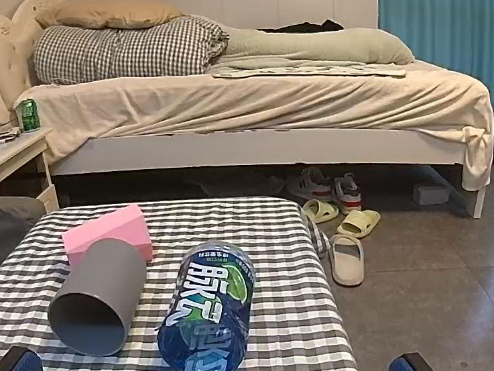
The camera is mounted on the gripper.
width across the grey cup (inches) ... 2.5
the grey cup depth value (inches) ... 14.5
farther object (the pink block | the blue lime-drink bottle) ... pink block
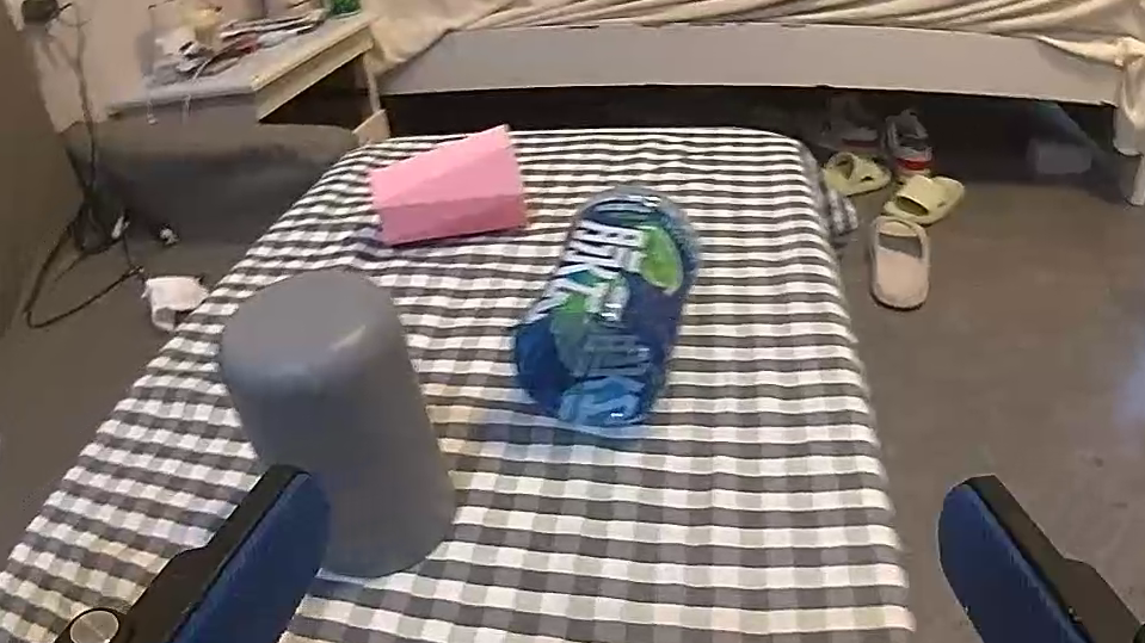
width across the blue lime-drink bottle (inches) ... 2.3
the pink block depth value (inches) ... 17.8
